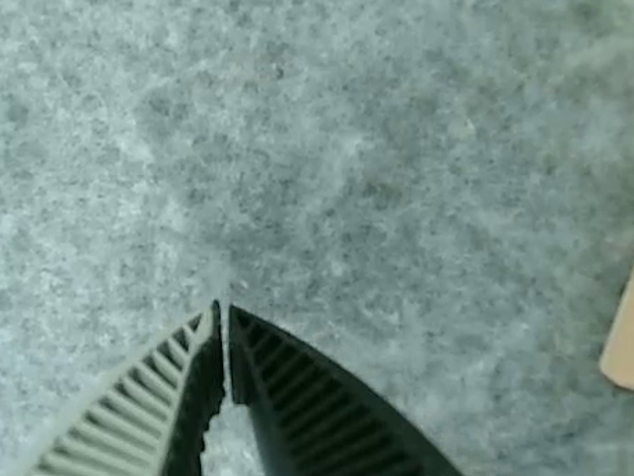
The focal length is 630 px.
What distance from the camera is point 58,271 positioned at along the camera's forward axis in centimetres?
13.7

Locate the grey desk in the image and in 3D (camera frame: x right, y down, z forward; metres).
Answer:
[264,77], at (-0.011, -0.032, 0.125)

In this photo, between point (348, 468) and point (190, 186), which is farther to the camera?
point (190, 186)

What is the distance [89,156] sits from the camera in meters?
0.13

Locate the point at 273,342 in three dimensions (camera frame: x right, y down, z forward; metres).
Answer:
(-0.008, 0.019, 0.113)

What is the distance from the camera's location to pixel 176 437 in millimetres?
90

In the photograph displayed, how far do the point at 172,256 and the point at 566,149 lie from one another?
0.08 meters

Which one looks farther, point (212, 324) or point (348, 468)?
point (212, 324)

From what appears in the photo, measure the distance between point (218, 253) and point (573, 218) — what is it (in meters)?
0.07

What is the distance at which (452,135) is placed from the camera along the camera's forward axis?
0.418 ft

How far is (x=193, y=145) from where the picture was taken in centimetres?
12.9

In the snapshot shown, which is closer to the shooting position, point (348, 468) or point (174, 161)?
point (348, 468)

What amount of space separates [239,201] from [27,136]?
47mm

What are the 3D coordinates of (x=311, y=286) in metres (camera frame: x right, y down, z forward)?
(-0.001, 0.011, 0.136)

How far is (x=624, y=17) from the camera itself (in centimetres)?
12.1

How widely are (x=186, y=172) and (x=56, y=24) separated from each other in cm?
3.9

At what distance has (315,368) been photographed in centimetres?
10.5

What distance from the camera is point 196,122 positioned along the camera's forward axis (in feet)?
0.42
